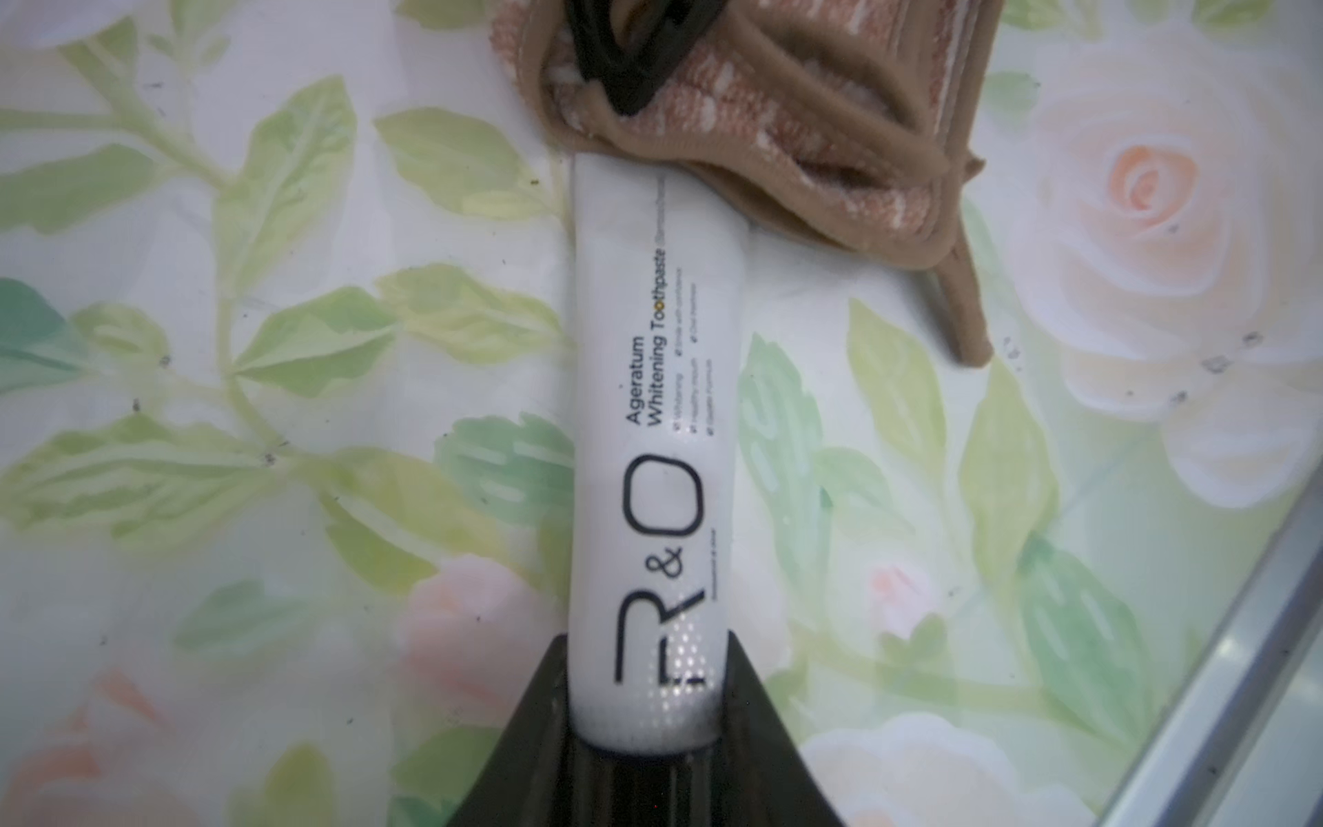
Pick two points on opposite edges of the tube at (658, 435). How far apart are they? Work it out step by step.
Actual span: about 11.1 cm
Edges: (654, 755), (662, 167)
Span in pixels = sqrt((662 - 654)^2 + (755 - 167)^2) = 588 px
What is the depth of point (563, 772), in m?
0.074
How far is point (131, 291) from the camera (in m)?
0.108
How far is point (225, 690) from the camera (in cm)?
9.6
